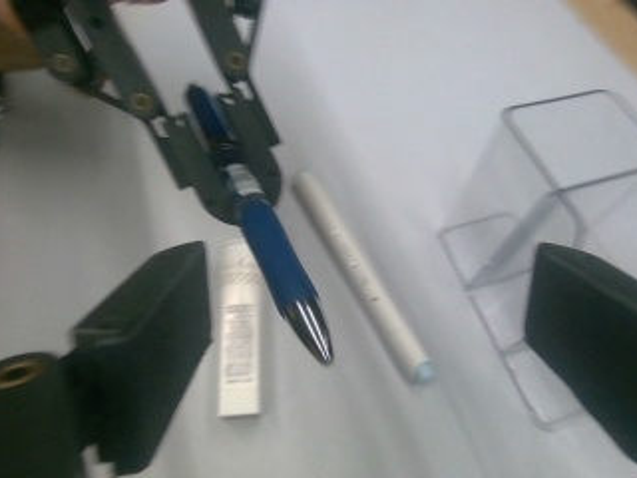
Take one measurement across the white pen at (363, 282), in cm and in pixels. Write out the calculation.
Actual span ≈ 14.4 cm
Edge pixels: (297, 174), (424, 381)
Span in the image = sqrt((424 - 297)^2 + (381 - 174)^2) = 243 px
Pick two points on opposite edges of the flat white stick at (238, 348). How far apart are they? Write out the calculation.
Actual span ≈ 8.7 cm
Edge pixels: (238, 239), (238, 415)
Span in the image = 415 - 239 = 176 px
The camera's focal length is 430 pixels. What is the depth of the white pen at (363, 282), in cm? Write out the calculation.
Depth = focal length * actual span / span in the image = 430 * 14.4 / 243 = 25.5 cm
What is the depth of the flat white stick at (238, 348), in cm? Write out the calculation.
Depth = focal length * actual span / span in the image = 430 * 8.7 / 176 = 21.3 cm
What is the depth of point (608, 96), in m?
0.199
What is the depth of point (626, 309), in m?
0.069
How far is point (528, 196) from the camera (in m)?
0.186
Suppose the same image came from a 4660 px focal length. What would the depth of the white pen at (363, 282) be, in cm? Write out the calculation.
Depth = focal length * actual span / span in the image = 4660 * 14.4 / 243 = 276.1 cm
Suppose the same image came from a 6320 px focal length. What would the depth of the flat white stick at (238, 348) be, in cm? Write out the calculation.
Depth = focal length * actual span / span in the image = 6320 * 8.7 / 176 = 312.4 cm
